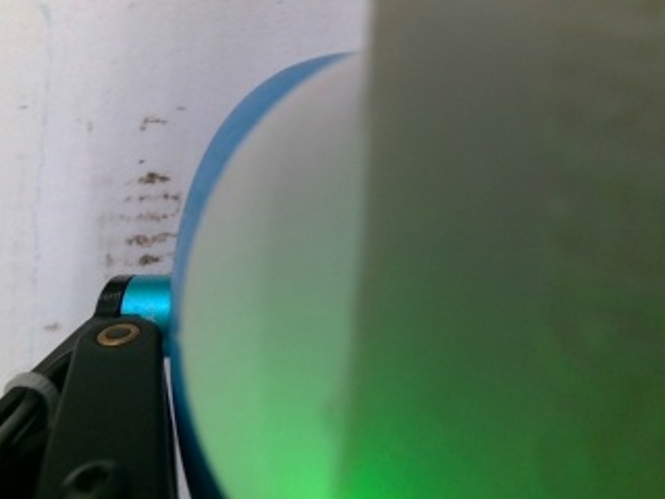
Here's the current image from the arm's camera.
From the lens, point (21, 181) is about 9.5 inches away.
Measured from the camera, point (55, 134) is 9.7 inches away.
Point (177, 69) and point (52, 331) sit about 6.3 inches from each other.
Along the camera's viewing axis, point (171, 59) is 10.1 inches out.
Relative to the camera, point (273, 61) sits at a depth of 10.3 inches.
